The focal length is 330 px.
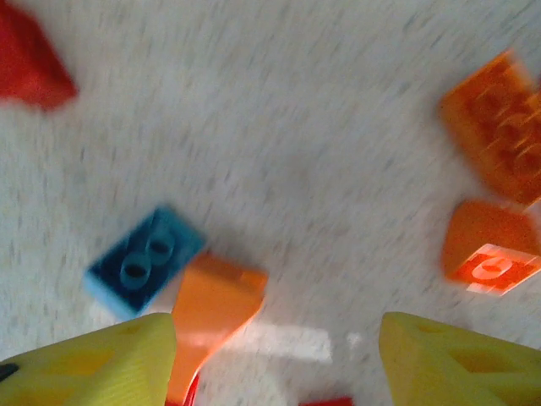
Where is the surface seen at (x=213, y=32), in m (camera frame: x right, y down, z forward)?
(-0.030, -0.089, 0.168)

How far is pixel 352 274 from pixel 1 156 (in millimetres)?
202

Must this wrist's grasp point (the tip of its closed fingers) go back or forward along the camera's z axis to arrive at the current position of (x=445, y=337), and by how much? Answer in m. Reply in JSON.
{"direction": "back", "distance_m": 0.020}

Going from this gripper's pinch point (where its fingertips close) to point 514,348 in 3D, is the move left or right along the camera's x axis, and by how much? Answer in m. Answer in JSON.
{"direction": "right", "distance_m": 0.049}

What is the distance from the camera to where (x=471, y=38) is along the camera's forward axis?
0.163m

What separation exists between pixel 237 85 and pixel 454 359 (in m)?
0.150

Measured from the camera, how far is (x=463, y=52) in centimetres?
16.4

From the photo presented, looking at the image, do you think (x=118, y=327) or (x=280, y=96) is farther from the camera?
(x=280, y=96)

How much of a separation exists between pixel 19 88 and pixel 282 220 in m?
0.135

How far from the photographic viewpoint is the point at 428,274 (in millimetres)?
176

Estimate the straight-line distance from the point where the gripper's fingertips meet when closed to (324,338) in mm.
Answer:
101

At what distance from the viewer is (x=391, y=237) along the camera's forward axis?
6.88 inches

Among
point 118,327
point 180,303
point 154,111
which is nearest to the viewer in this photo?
point 118,327

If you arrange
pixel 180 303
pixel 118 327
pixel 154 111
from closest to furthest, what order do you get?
pixel 118 327 → pixel 180 303 → pixel 154 111

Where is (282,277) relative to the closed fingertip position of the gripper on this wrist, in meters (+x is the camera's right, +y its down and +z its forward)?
(0.005, 0.004, 0.086)

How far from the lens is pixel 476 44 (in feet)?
0.534

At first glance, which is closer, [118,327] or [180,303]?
[118,327]

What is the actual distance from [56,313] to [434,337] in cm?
19.9

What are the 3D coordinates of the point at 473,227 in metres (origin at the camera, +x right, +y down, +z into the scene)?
(0.097, 0.010, 0.158)

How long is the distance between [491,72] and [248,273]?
147 millimetres

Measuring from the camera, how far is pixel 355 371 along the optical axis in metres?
0.183

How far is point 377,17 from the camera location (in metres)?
0.164

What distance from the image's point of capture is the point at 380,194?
0.566ft

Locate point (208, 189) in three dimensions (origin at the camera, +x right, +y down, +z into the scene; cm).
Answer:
(-3.4, -0.9, 17.6)

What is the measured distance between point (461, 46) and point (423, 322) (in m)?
0.147

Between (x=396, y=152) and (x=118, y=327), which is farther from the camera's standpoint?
(x=396, y=152)

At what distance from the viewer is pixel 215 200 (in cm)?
17.7
